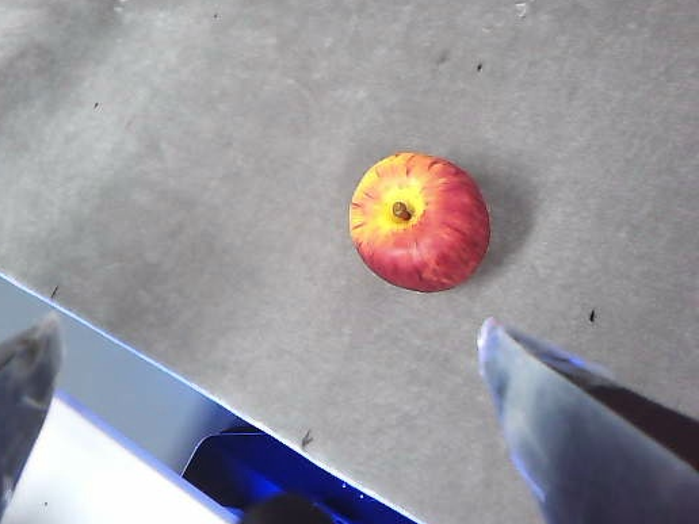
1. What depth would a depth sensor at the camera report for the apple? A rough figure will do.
30 centimetres.
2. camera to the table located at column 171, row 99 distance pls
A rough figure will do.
47 centimetres.
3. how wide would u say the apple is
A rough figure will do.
7 centimetres.
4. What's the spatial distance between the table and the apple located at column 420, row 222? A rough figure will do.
25 centimetres.
